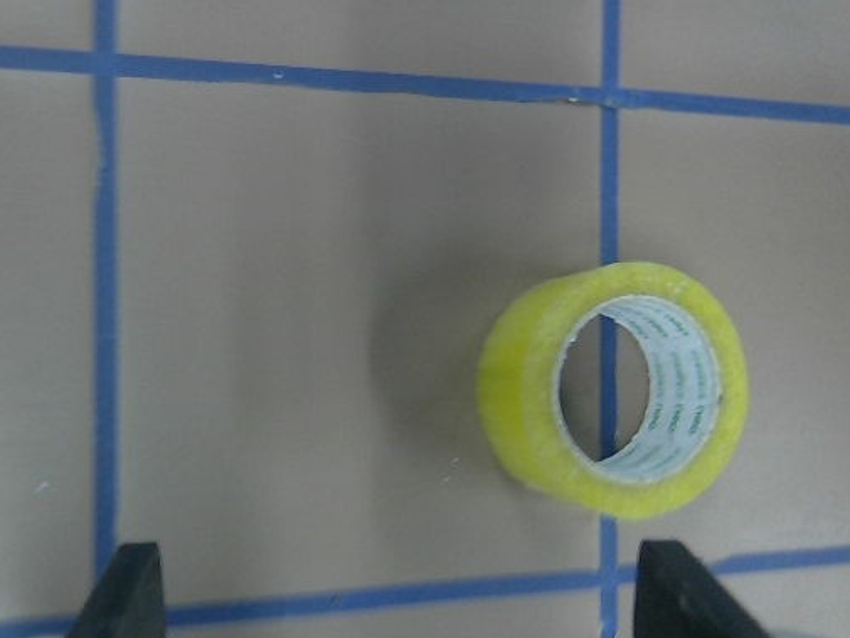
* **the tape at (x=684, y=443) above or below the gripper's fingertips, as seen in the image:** above
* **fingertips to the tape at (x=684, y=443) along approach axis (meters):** 0.204
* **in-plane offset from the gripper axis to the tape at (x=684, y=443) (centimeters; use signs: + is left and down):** -14.2, 3.5
